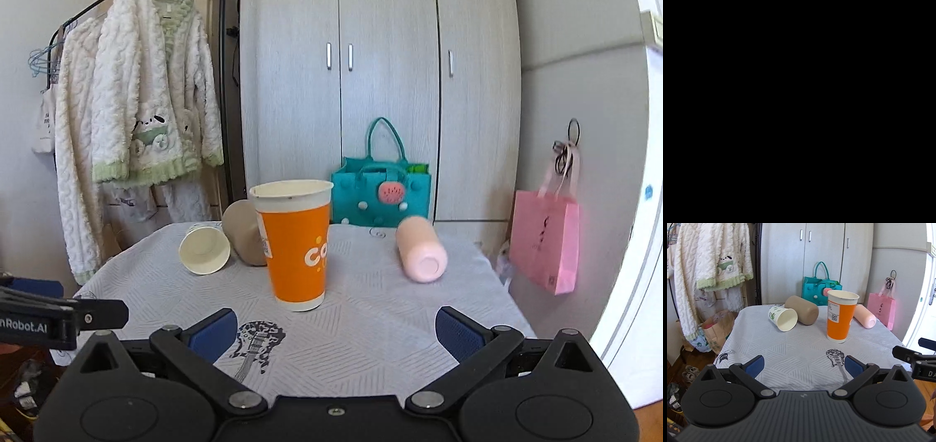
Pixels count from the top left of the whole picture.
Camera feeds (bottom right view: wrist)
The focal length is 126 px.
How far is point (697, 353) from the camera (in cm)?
95.9
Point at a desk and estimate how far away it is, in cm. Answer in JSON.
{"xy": [801, 344], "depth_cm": 32.0}
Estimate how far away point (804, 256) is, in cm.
88.1
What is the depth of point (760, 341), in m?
0.316
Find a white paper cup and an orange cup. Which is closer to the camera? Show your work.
White paper cup: pixel (784, 319), depth: about 36.1 cm
Orange cup: pixel (841, 317), depth: about 29.0 cm
Depths: 29.0 < 36.1
Closer to the camera: orange cup
